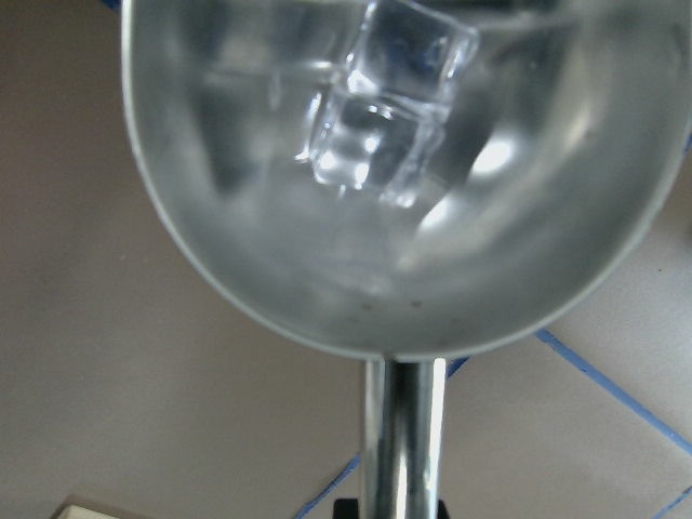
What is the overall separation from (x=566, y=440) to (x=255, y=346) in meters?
0.329

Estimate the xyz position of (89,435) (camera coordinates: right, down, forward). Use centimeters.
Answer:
(-19.1, 13.1, 36.9)

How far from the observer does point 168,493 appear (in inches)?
16.27

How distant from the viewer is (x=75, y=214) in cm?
29.2

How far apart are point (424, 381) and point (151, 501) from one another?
1.256 feet

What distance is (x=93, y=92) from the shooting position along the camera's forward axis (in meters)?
0.264

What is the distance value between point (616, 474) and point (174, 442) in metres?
0.457

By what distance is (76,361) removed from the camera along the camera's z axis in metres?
0.338

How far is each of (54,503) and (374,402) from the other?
394mm

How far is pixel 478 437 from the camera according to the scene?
46.1 centimetres

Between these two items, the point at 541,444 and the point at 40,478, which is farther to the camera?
the point at 541,444

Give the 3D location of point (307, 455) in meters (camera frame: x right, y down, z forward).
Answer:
(-0.034, 0.169, 0.427)

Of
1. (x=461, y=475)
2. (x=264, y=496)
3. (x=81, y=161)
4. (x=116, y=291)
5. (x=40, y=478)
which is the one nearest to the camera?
(x=81, y=161)

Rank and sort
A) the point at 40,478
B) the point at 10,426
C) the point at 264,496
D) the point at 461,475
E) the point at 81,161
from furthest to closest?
the point at 461,475 → the point at 264,496 → the point at 40,478 → the point at 10,426 → the point at 81,161

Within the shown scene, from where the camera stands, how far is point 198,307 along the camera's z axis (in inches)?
13.31

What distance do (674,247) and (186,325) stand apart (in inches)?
14.98

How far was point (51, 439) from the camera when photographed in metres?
0.363

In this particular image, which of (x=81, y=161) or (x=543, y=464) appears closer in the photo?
(x=81, y=161)

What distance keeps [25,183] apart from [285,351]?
0.648 ft

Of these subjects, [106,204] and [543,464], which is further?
[543,464]

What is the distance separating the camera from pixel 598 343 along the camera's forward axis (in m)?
0.434

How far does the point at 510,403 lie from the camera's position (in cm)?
44.8

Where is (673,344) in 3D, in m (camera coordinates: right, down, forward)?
(0.297, 0.079, 0.455)
